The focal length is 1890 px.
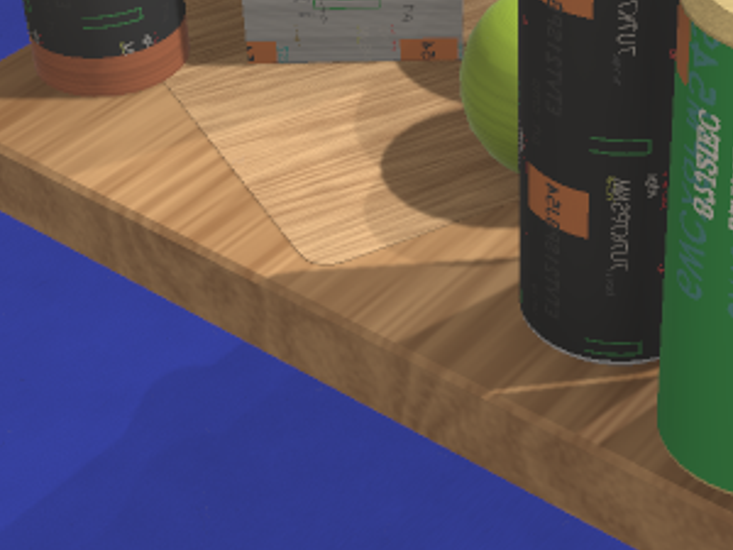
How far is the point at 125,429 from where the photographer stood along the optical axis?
1.477m

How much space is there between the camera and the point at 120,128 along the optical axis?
1.978ft

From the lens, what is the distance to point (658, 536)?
48.1cm

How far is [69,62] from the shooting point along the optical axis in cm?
61.0

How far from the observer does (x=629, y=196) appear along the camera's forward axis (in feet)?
1.520

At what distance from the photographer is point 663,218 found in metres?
0.469
